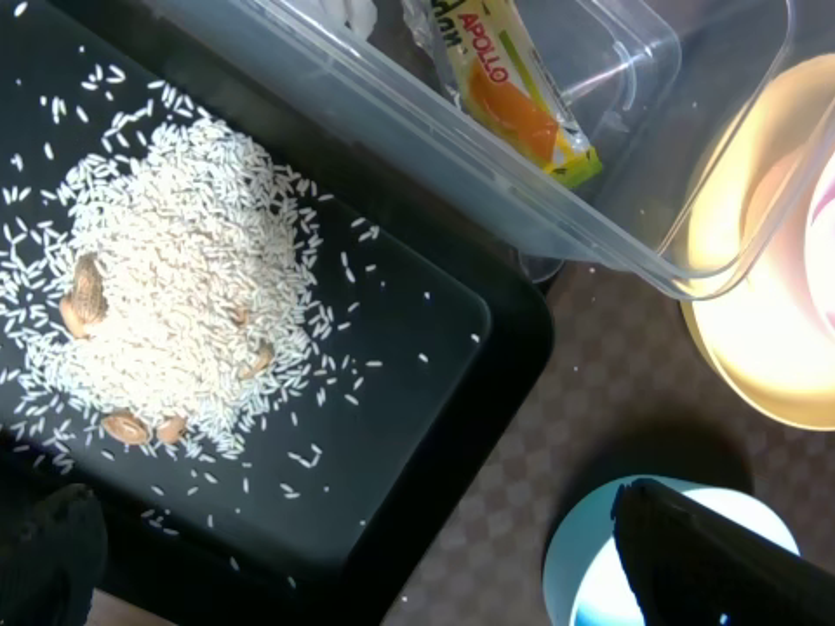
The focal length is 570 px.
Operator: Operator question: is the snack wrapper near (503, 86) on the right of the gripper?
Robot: yes
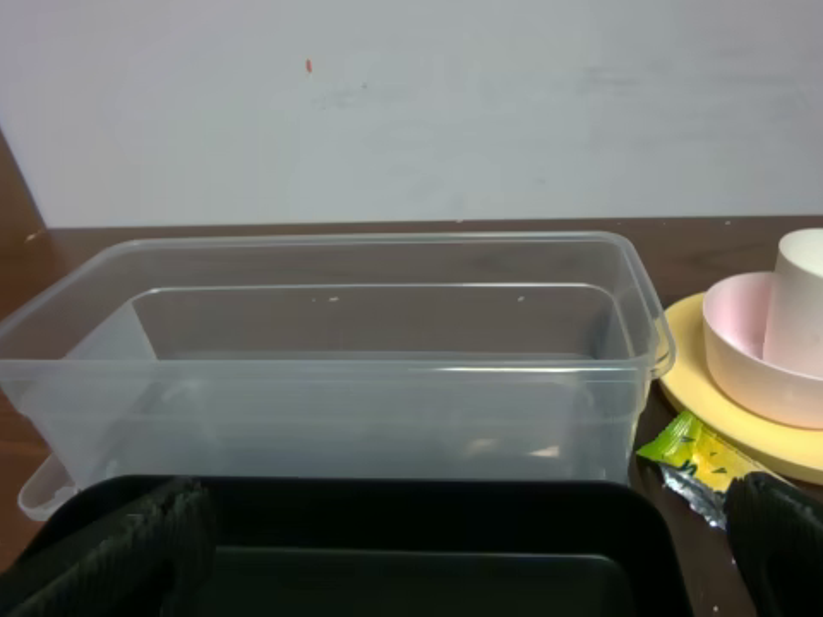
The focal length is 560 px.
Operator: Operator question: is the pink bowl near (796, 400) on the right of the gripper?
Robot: yes
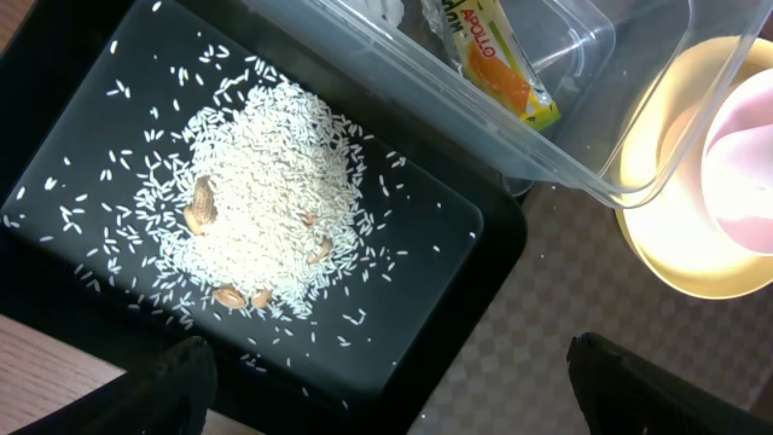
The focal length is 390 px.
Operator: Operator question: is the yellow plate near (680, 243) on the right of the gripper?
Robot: yes
